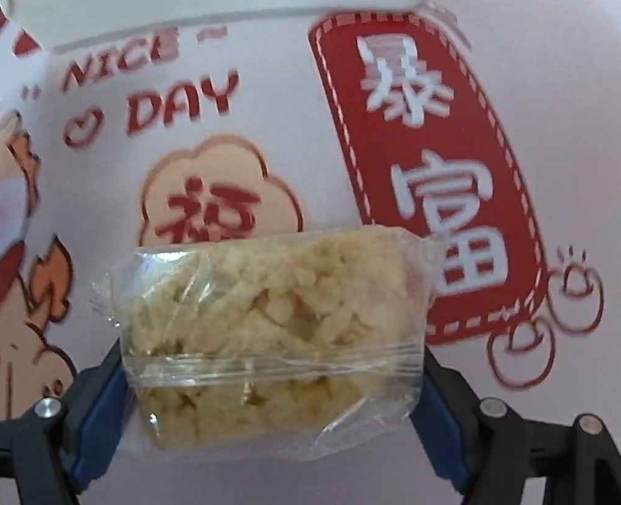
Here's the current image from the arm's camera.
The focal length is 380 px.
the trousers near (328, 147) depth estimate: No trousers visible
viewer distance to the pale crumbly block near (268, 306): 0.09 m
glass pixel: Not in frame
